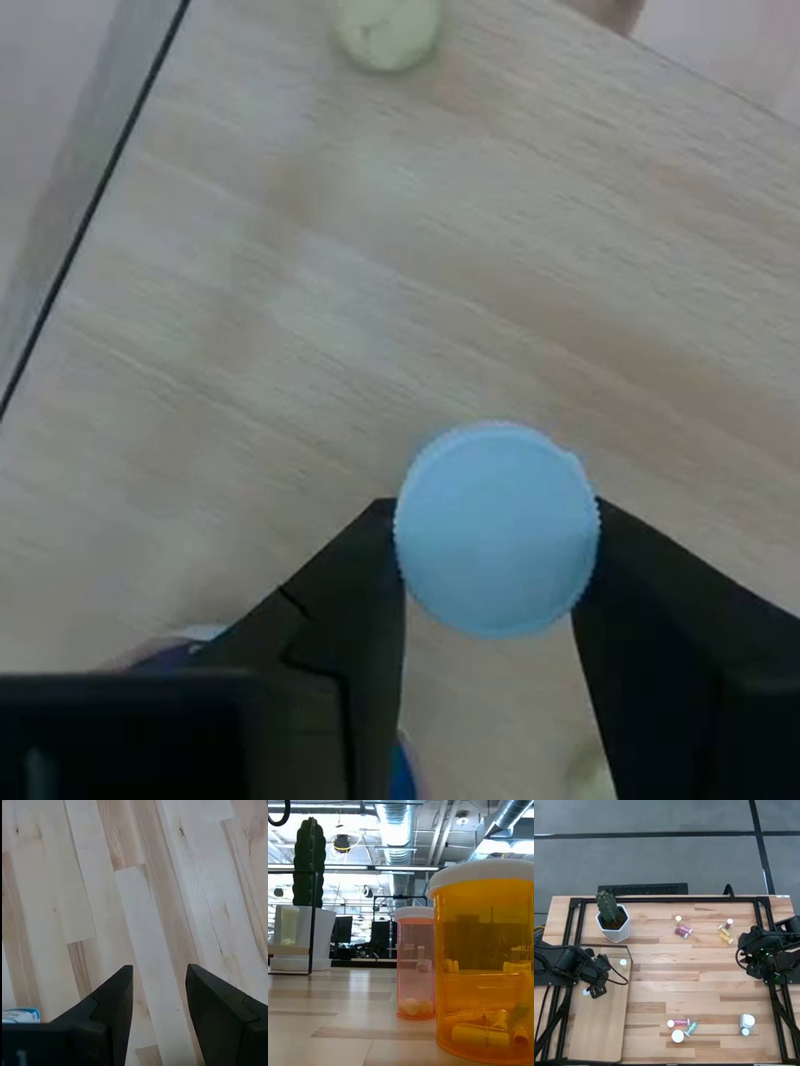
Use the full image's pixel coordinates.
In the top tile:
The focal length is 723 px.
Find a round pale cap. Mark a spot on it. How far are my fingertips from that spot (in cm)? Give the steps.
Where the fingertips would meet: at (481, 532), depth ≈ 11.0 cm
Round pale cap: at (496, 529), depth ≈ 9.0 cm
Forward = object depth - fingertip depth = 9.0 - 11.0 = -2.0 cm
Right of the fingertips ≈ 0.0 cm
Down from the fingertips ≈ -0.4 cm
Distance = sqrt(forward^2 + right^2 + down^2) = sqrt((-2.0)^2 + 0.0^2 + (-0.4)^2) = 2.0 cm
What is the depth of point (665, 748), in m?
0.07
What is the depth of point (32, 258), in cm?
20.5
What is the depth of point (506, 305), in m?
0.16
